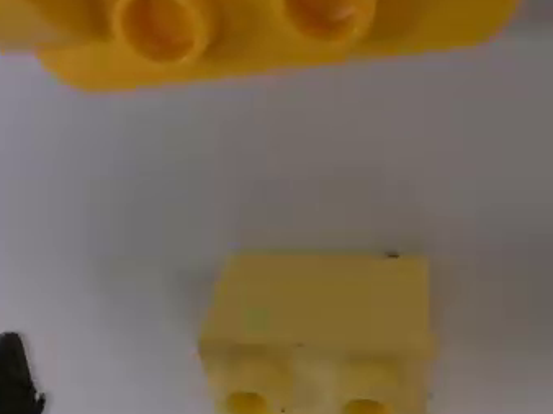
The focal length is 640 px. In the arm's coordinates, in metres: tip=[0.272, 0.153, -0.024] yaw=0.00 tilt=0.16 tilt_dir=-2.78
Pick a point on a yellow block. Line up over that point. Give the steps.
Yellow block: pixel (316, 346)
Where the gripper would land: (325, 367)
Gap right in the image ≈ 0.000 m
Gap up in the image ≈ 0.011 m
Image right, in the arm's axes = (cos(yaw), sin(yaw)) = (cos(0.00), sin(0.00)) = (1.000, 0.000)
Image up, in the arm's axes = (-sin(yaw), cos(yaw)) = (0.000, 1.000)
Move = gap right * image right + gap up * image up = 0.000 * (1.000, 0.000) + 0.011 * (0.000, 1.000) = (0.000, 0.011) m
Goal = tip + move = (0.272, 0.153) + (0.000, 0.011) = (0.272, 0.164) m
Length of the move = sqrt(0.000^2 + 0.011^2) = 0.011 m
Lined up before moving (within 0.02 m)? 0.011 < 0.02, so yes
